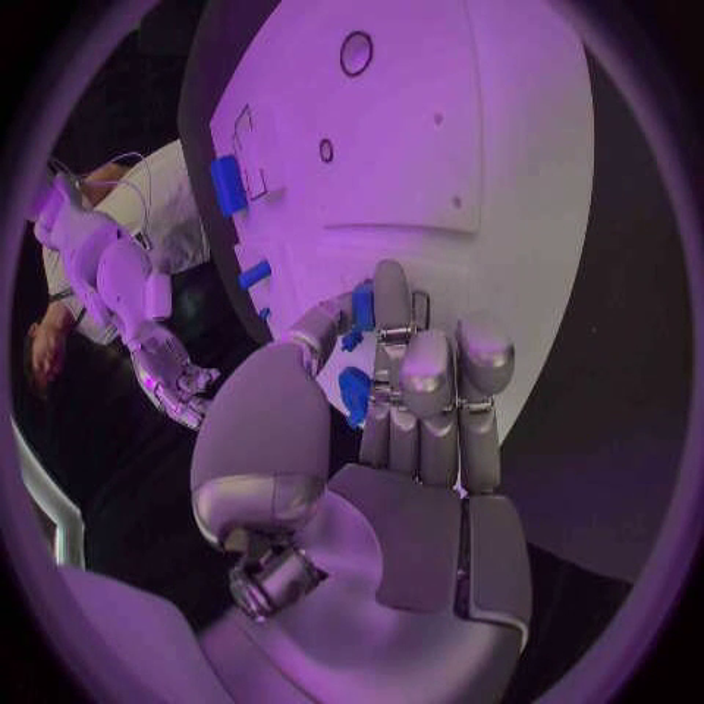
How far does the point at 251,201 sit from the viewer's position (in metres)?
0.189

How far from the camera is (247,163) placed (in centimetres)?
13.4

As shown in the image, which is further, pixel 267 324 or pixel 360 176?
pixel 267 324

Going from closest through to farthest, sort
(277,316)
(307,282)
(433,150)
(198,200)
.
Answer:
(433,150) < (307,282) < (277,316) < (198,200)

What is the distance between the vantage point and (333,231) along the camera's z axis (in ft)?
0.438

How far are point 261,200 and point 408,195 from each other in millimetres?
176

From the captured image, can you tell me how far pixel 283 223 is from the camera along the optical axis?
16.8 centimetres

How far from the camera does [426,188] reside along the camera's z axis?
0.076 metres

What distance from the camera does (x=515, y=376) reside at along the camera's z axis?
0.327 feet

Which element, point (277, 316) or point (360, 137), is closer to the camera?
point (360, 137)

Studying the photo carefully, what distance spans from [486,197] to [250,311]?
1.568 feet

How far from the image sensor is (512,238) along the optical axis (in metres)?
0.067

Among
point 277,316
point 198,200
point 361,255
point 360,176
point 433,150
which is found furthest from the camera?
point 198,200

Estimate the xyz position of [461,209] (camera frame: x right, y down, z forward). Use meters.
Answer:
(0.046, -0.051, 0.071)

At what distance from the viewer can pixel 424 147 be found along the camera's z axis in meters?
0.067

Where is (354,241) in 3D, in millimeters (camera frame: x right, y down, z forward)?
(-2, -61, 126)

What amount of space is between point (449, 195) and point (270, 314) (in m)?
0.271

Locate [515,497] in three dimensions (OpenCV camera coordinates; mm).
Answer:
(161, 118, 141)

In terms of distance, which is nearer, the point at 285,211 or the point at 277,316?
the point at 285,211

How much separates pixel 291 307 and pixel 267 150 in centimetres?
14.3

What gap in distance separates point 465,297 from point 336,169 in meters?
0.096

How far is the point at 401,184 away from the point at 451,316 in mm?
63

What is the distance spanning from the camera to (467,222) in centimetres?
7.3
